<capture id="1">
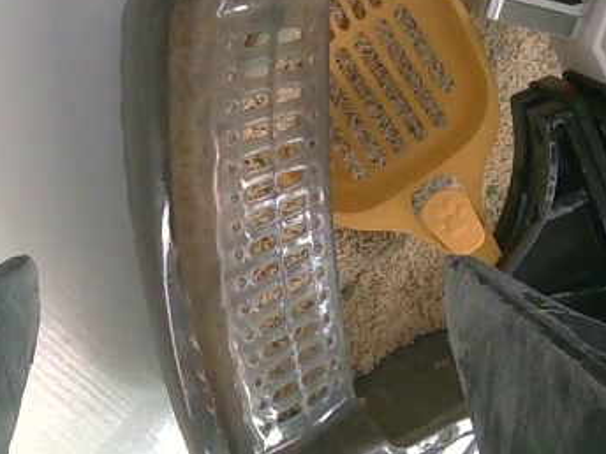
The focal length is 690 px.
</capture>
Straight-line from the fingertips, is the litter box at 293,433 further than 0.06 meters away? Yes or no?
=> Yes
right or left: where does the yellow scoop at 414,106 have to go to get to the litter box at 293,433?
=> Left
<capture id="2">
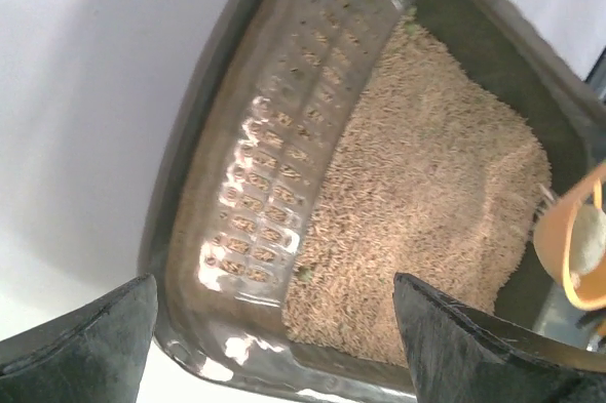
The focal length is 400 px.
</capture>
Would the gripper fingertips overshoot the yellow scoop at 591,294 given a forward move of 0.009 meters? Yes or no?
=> No
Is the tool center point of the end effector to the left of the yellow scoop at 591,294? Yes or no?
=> Yes
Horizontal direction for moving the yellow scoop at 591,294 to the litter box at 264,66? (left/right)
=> Left
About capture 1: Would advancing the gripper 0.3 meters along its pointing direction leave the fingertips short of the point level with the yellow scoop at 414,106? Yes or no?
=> No
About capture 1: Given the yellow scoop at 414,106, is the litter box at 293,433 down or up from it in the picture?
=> Down
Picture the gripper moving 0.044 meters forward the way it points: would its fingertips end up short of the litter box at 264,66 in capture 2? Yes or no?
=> Yes
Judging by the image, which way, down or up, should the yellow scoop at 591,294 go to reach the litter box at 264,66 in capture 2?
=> Up
